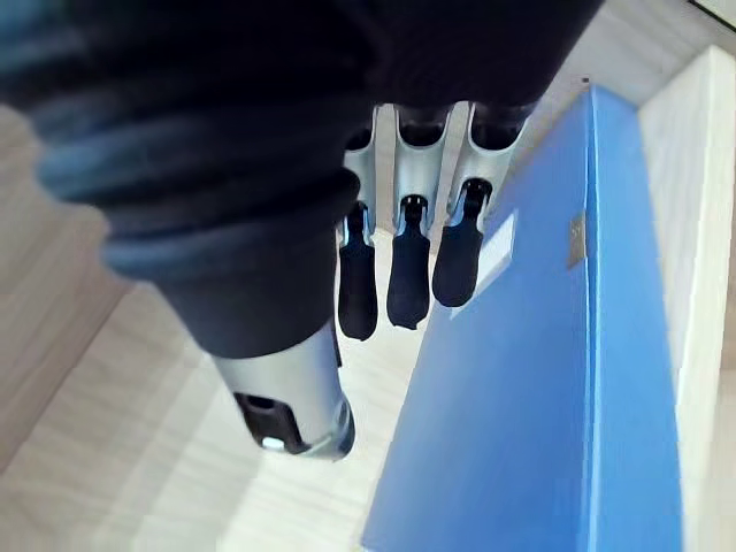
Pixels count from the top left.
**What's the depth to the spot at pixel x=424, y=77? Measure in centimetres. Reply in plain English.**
The camera depth at the spot at pixel x=424, y=77 is 6.3cm.

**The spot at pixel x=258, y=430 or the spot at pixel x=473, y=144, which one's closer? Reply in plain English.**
Depth-wise, of the spot at pixel x=473, y=144 and the spot at pixel x=258, y=430, the nearer is the spot at pixel x=258, y=430.

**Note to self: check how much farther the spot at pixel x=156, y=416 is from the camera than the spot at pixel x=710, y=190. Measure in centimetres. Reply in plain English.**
With the spot at pixel x=710, y=190 set to zero depth, the spot at pixel x=156, y=416 sits at 20.2cm.

